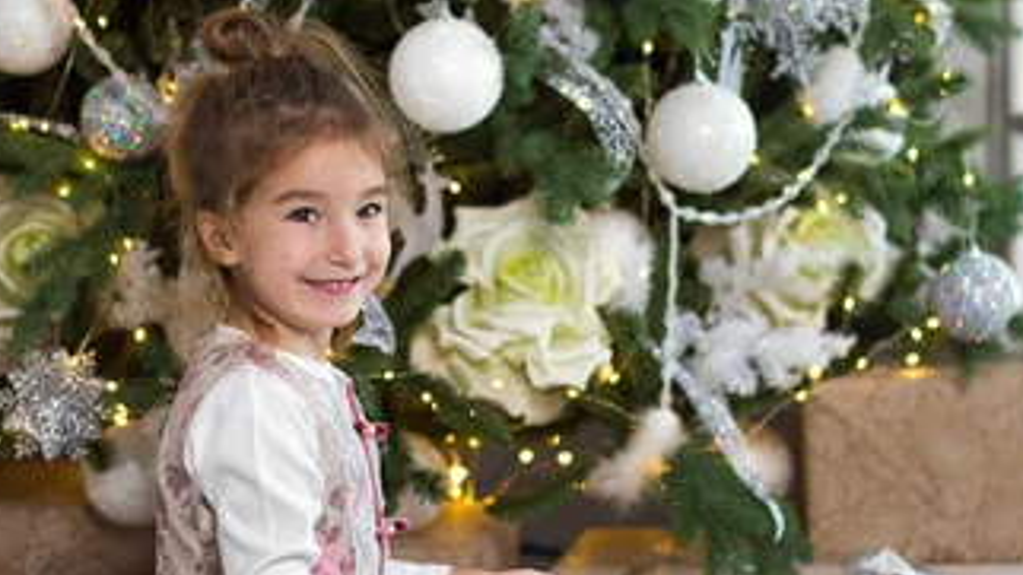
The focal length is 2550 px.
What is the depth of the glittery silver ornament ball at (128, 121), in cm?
313.5
